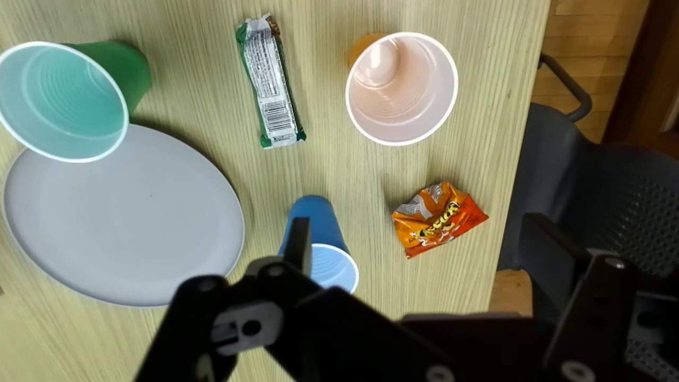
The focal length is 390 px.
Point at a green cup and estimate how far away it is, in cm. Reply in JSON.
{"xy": [74, 85], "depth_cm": 35.7}
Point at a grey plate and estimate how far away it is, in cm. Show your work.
Pixel: (125, 223)
Endpoints: (18, 245), (235, 193)
Size in the image = sqrt((235 - 18)^2 + (245 - 193)^2) = 223 px
True size ≈ 27.4 cm
Distance = focal length * true size / size in the image = 390 * 27.4 / 223 = 47.9 cm
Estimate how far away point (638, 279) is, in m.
0.111
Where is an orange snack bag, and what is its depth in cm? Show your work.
Pixel: (442, 214)
Endpoints: (396, 235), (471, 197)
Size in the image = sqrt((471 - 396)^2 + (235 - 197)^2) = 84 px
True size ≈ 10.6 cm
Distance = focal length * true size / size in the image = 390 * 10.6 / 84 = 49.2 cm
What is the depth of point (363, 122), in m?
0.348
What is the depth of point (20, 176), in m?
0.439
